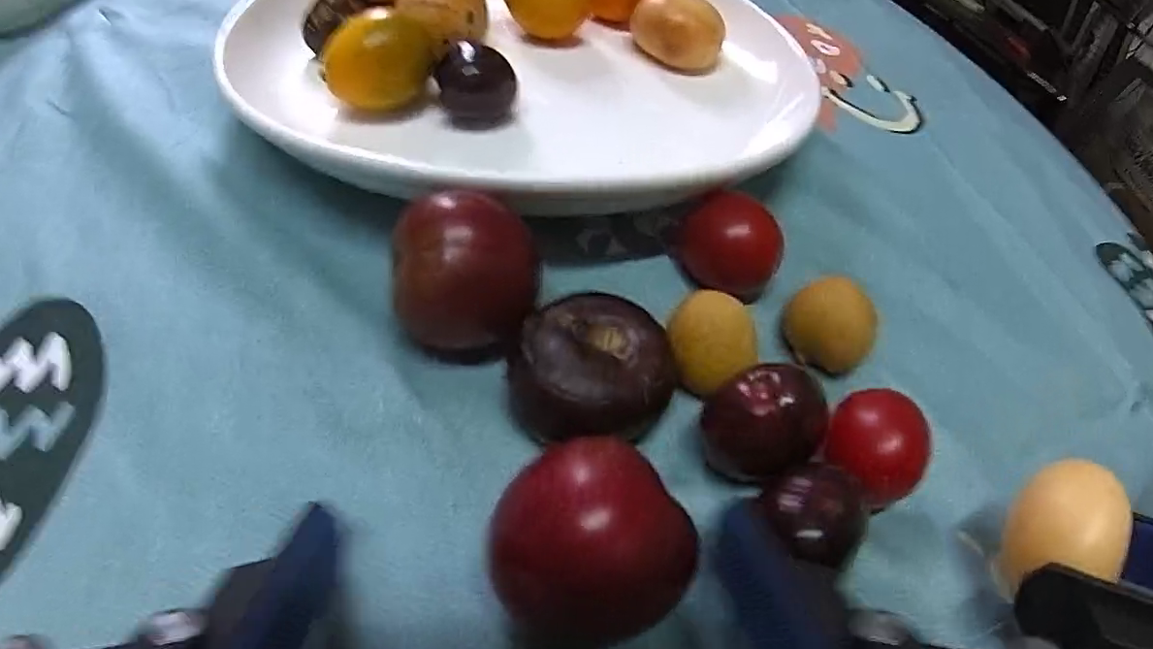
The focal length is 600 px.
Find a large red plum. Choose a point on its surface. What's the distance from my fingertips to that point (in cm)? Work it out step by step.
Where the fingertips would meet: pixel (523, 505), depth ≈ 13.1 cm
Large red plum: pixel (592, 540), depth ≈ 9.7 cm
Forward = object depth - fingertip depth = 9.7 - 13.1 = -3.4 cm
Right of the fingertips ≈ 1.2 cm
Down from the fingertips ≈ -0.3 cm
Total distance = √(forward² + right² + down²) = √((-3.4)² + 1.2² + (-0.3)²) = 3.6 cm
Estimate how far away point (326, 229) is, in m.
0.180
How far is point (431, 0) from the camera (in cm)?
20.4
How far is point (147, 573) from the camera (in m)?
0.111
